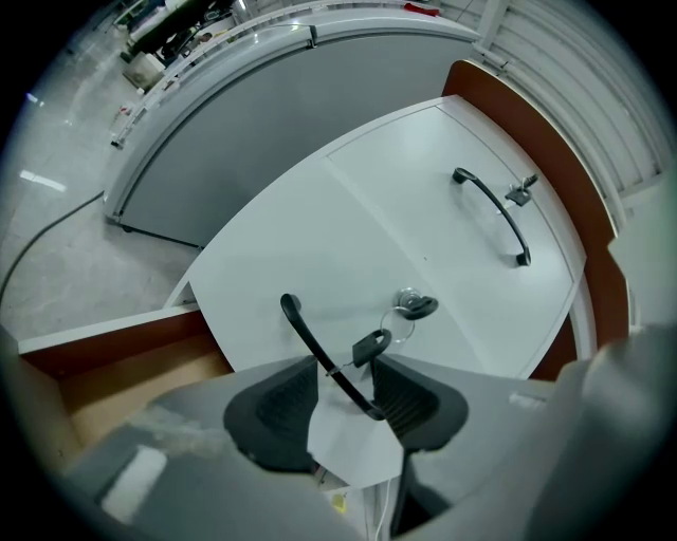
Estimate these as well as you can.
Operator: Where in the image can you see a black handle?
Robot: <317, 349>
